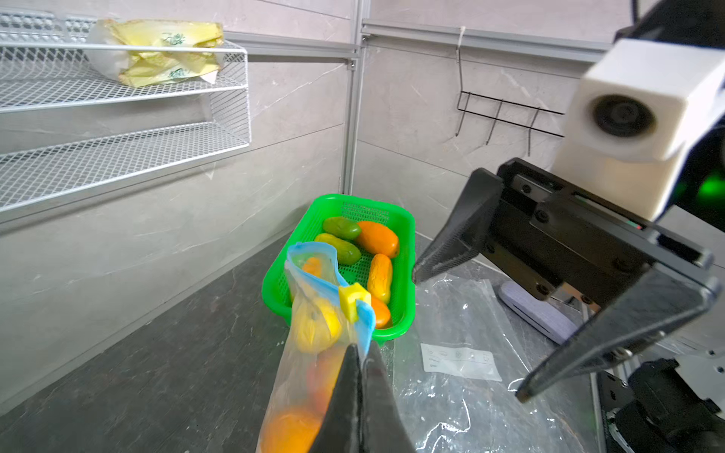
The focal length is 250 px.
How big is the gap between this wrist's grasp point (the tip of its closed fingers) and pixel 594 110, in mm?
124

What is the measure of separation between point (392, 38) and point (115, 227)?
70.3cm

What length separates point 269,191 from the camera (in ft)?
2.122

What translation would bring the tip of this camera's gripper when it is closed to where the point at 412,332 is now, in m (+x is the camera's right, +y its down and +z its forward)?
(0.100, 0.164, 0.409)

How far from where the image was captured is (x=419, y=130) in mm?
718

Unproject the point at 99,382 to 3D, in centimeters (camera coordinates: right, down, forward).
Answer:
(-39.0, 23.1, 37.6)

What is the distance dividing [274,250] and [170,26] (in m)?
0.456

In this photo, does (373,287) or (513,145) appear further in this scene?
(513,145)

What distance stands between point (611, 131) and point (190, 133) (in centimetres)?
48.2

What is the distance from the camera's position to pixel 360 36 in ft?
2.242

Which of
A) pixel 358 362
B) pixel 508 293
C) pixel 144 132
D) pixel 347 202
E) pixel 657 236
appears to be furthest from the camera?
pixel 347 202

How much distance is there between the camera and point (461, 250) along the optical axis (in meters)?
0.184

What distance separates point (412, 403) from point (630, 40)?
0.461 m

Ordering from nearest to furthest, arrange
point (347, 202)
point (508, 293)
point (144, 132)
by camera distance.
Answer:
point (144, 132), point (508, 293), point (347, 202)

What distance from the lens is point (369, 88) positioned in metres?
0.752

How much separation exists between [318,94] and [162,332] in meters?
0.592

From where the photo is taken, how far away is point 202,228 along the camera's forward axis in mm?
525

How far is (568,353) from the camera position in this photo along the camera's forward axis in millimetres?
105

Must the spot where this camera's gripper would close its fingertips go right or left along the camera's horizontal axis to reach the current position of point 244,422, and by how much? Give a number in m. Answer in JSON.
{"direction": "left", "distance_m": 0.166}

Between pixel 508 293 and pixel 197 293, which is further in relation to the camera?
pixel 508 293

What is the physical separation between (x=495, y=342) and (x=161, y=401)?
0.575m

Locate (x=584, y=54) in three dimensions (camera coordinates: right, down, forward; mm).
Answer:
(408, -277, 463)

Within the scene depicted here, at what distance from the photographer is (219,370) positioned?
0.408 meters

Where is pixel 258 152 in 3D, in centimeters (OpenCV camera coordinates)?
(-23.6, -13.6, 57.6)

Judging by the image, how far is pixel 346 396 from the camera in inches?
2.72

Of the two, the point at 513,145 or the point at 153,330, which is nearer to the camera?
the point at 153,330

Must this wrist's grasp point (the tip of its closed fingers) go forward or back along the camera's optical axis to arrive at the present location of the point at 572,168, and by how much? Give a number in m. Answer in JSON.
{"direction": "forward", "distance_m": 0.051}
